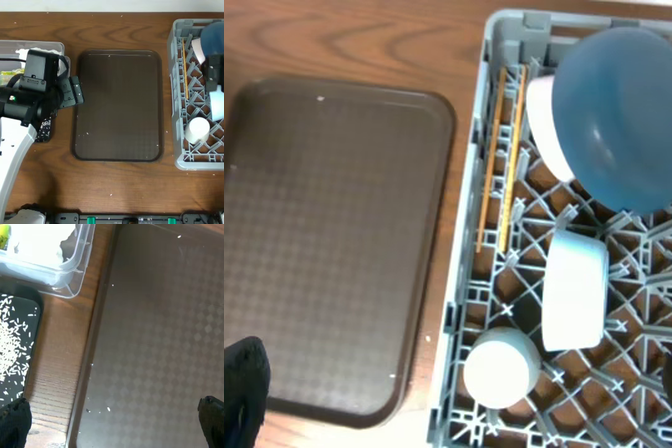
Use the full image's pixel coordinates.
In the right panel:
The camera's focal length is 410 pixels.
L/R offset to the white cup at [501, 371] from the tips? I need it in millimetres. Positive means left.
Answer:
-35
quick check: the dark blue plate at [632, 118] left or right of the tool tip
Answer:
right
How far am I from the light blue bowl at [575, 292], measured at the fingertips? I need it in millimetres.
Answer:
277
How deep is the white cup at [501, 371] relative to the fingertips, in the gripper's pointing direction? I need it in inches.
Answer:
7.9
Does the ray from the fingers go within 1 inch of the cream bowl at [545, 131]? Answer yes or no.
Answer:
No.
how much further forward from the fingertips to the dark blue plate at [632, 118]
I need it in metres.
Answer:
0.306
